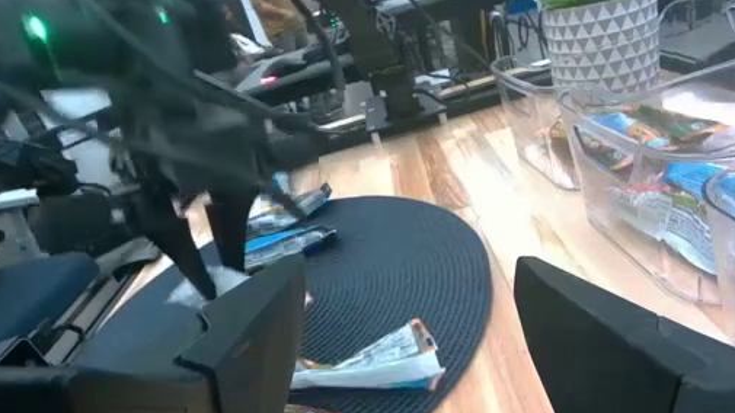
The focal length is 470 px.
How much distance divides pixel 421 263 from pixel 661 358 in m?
0.35

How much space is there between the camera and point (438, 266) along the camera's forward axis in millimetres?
400

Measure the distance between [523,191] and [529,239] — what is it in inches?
3.37

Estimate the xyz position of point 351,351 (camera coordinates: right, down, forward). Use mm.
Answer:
(-11, 103, 341)

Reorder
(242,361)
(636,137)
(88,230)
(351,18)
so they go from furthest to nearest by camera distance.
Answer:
(351,18) > (636,137) > (88,230) > (242,361)

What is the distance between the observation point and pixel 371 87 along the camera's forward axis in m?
0.78

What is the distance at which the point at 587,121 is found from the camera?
13.03 inches

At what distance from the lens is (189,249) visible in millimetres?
323

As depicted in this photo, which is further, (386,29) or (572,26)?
(386,29)

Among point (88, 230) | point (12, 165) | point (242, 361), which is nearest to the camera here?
point (242, 361)

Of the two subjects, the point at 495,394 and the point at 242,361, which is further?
the point at 495,394

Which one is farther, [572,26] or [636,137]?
[572,26]

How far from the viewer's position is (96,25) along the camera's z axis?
24.9 centimetres

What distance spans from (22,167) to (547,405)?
2.699ft

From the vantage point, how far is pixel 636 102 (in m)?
0.48

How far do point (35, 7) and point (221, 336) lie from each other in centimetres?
24.7

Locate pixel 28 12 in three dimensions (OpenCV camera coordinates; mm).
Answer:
(-167, -96, 228)

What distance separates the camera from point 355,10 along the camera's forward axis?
2.034ft

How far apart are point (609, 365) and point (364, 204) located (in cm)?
48.3

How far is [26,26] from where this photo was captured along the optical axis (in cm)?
22.8

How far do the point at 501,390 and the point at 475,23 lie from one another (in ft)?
3.78

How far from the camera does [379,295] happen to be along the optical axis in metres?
0.39

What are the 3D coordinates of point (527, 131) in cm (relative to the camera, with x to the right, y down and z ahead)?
(17.8, -8.4, 52.7)
